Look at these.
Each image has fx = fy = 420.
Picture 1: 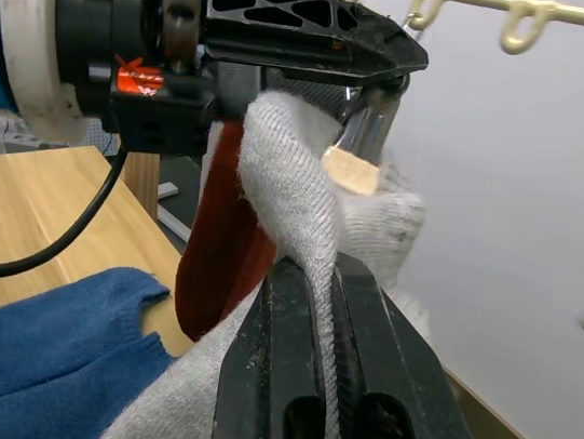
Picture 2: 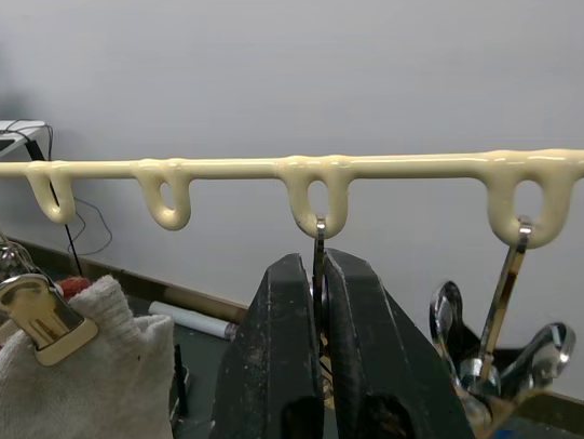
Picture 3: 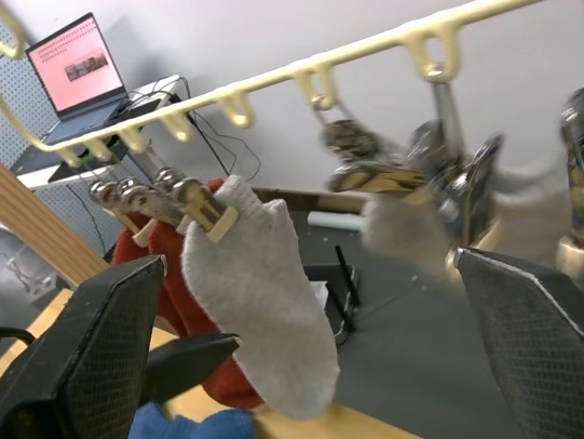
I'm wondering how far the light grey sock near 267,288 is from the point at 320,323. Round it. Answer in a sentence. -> That's roughly 0.06 m.
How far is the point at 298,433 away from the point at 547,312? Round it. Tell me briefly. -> Looks like 0.30 m.
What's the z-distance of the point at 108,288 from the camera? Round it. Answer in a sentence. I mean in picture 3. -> The point at 108,288 sits about 0.08 m away.
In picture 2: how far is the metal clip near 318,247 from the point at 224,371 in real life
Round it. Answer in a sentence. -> My estimate is 0.04 m.
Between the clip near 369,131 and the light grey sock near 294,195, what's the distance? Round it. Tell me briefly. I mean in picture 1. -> Around 0.06 m.
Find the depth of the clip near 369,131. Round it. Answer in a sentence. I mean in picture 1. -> It's about 0.14 m away.
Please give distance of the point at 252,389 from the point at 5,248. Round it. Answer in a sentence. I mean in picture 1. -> It's about 0.40 m.
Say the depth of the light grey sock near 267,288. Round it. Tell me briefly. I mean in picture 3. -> Looks like 0.27 m.
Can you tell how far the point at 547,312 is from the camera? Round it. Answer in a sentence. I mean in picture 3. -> The camera is 0.07 m from the point at 547,312.
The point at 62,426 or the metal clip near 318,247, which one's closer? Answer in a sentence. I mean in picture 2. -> The metal clip near 318,247 is the nearer one.
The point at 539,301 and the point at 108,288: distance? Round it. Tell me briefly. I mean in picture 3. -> 0.08 m or so.
